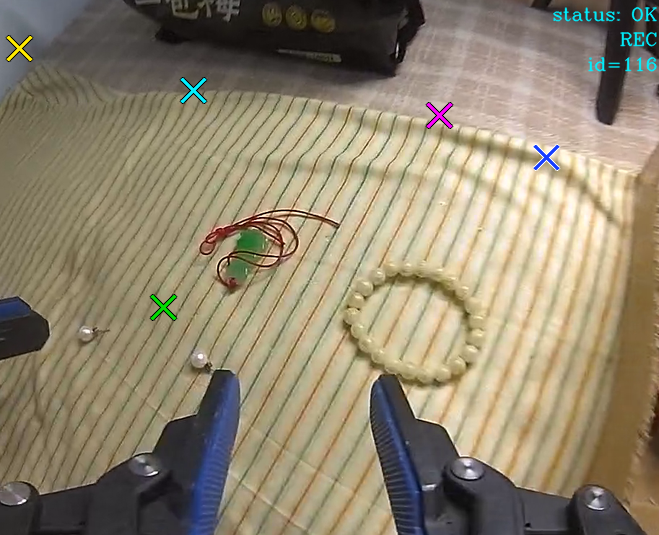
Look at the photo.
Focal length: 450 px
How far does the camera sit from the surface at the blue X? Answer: 21.7 cm.
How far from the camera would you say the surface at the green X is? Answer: 22.6 cm.
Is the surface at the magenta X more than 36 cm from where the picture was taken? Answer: No.
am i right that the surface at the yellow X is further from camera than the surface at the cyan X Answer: Yes.
